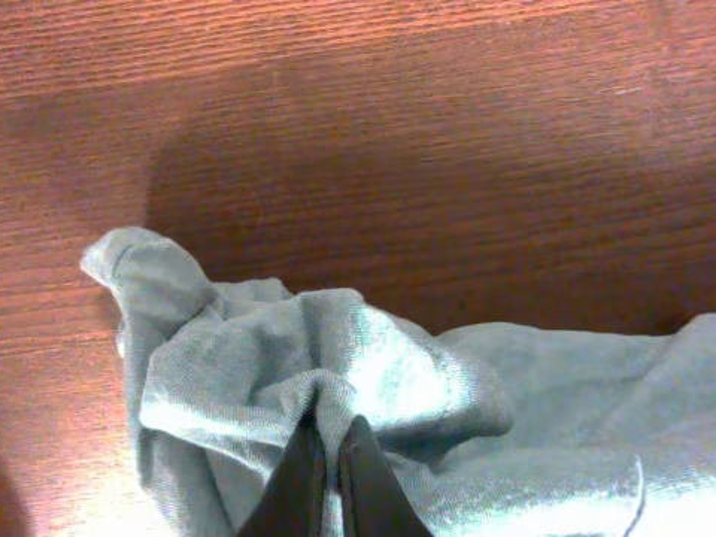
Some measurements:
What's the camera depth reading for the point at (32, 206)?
Roughly 196 mm from the viewpoint.

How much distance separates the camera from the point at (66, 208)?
Approximately 196 mm.

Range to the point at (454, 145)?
198 mm.

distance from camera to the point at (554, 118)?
That's 197 mm.

